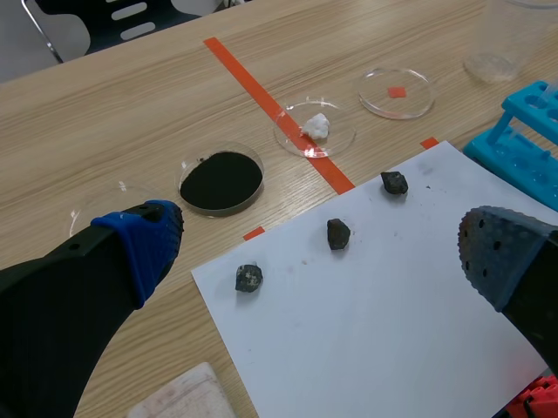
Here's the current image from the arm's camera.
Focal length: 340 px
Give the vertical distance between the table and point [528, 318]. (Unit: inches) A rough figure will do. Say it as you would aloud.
Seven inches
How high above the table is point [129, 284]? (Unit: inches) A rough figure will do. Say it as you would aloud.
Seven inches
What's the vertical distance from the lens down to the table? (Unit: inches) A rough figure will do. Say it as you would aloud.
Eleven inches
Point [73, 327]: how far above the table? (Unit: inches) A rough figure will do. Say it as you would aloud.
Eight inches
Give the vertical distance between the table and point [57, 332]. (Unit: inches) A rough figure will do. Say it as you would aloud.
Eight inches
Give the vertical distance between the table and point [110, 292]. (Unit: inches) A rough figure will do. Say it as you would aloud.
Eight inches
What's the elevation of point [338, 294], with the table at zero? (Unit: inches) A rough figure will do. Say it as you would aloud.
Zero inches
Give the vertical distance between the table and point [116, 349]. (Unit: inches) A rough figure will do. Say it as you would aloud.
Zero inches
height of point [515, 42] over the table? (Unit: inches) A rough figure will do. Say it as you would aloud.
Two inches
